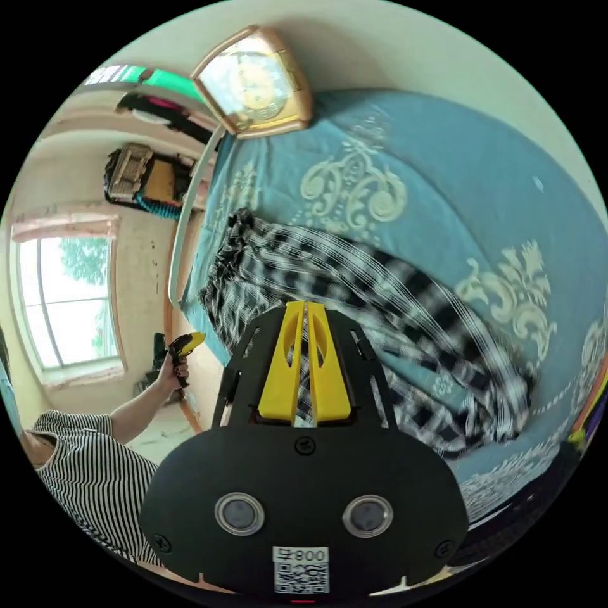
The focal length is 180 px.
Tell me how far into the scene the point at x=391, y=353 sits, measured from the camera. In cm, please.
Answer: 28.0 centimeters.
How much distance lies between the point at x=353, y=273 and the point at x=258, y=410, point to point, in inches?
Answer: 10.9 inches.
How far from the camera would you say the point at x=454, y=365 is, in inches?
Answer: 8.4 inches.
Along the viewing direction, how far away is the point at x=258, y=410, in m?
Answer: 0.061 meters.
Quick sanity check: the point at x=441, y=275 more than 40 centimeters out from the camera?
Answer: No.
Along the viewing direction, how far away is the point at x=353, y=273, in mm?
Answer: 297 millimeters.
